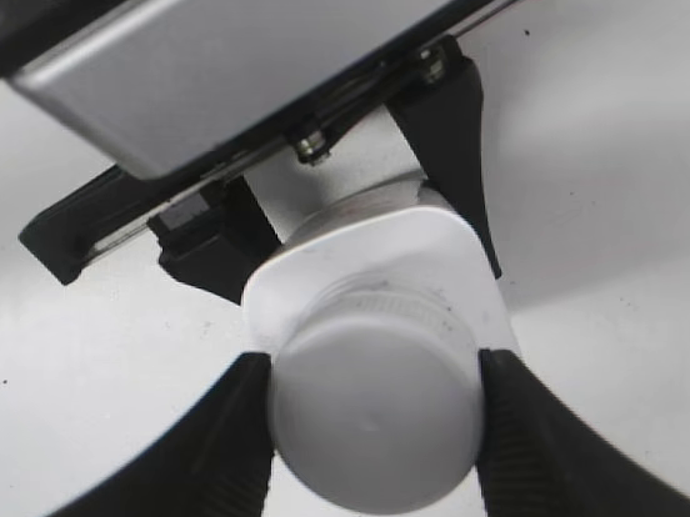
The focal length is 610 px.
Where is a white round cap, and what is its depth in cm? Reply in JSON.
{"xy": [375, 396], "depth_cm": 10.1}
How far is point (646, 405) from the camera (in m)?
0.24
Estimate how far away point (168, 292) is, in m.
0.24
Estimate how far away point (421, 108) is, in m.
0.16
